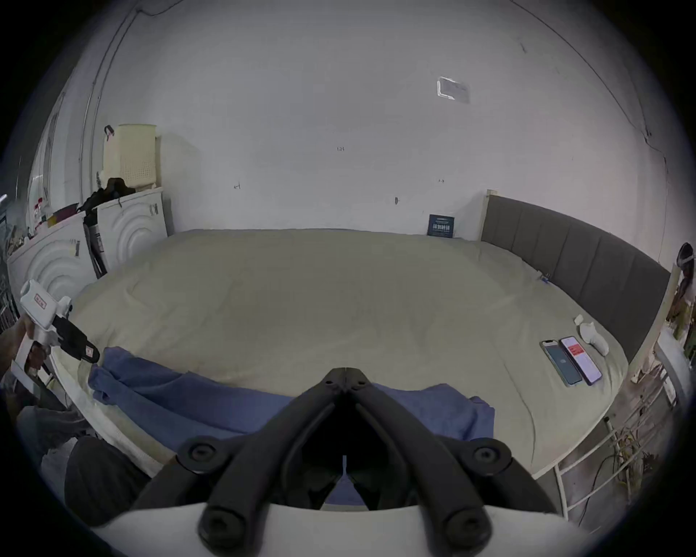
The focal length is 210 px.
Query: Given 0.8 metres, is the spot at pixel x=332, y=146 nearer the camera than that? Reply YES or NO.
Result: NO
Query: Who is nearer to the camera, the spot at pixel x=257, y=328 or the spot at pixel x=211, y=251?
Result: spot at pixel x=257, y=328
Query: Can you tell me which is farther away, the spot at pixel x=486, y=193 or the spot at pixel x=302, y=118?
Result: spot at pixel x=486, y=193
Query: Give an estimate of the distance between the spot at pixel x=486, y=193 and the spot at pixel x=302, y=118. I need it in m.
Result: 1.249
